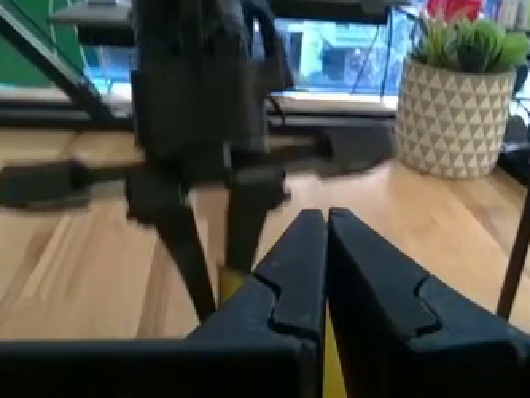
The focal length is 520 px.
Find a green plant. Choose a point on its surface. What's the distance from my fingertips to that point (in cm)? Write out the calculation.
Where the fingertips would meet: at (329, 229), depth ≈ 10.9 cm
Green plant: at (463, 45), depth ≈ 58.9 cm
Ahead = object depth − fingertip depth = 58.9 − 10.9 = 48.0 cm
Right of the fingertips ≈ 20.1 cm
Down from the fingertips ≈ -12.9 cm
Straight-line distance = √(ahead² + right² + down²) = √(48.0² + 20.1² + (-12.9)²) = 53.6 cm
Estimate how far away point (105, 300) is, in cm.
37.0
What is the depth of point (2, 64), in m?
2.761
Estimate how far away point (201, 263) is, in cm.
25.9
